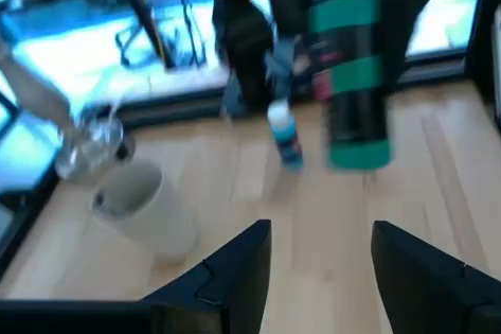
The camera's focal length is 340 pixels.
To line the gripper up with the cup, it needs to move 16 cm to the left.
